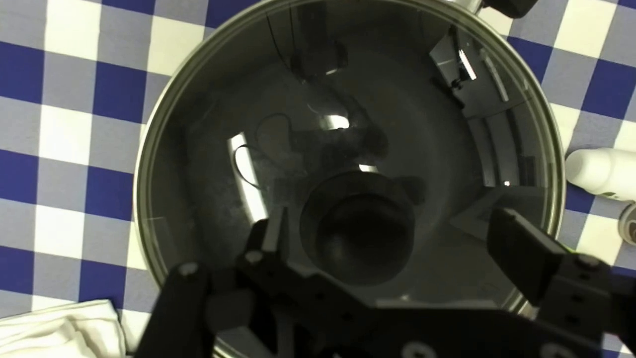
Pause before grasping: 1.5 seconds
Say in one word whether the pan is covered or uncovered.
Covered
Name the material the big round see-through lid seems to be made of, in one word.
Glass
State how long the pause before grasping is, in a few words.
1.5 seconds
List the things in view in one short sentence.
A lidded pan, a checked tablecloth, a white cloth, a white bottle and part of a black gripper are in view.
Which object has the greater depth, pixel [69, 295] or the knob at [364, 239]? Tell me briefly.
Pixel [69, 295].
